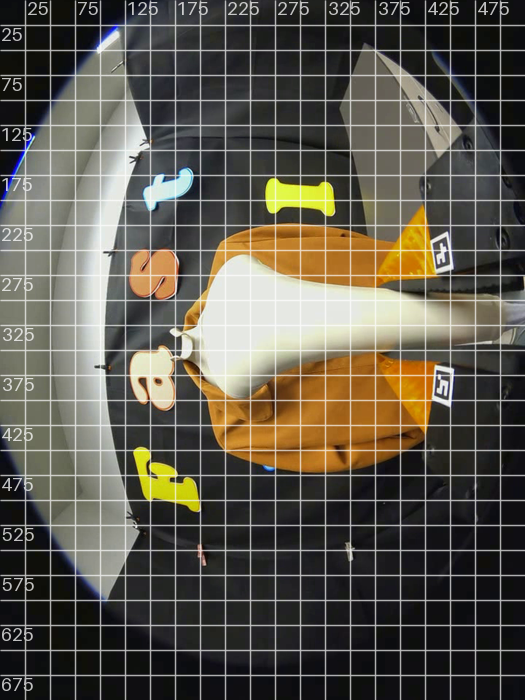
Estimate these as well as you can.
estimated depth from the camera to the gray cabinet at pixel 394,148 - 26 cm
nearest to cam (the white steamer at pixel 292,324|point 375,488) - the white steamer at pixel 292,324
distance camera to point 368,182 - 40 cm
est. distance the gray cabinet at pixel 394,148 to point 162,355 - 99 cm
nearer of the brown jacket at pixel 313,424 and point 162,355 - the brown jacket at pixel 313,424
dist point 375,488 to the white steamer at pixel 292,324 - 101 cm
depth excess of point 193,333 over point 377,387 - 5 cm
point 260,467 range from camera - 76 cm
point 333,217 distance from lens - 81 cm
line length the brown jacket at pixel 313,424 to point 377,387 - 14 cm
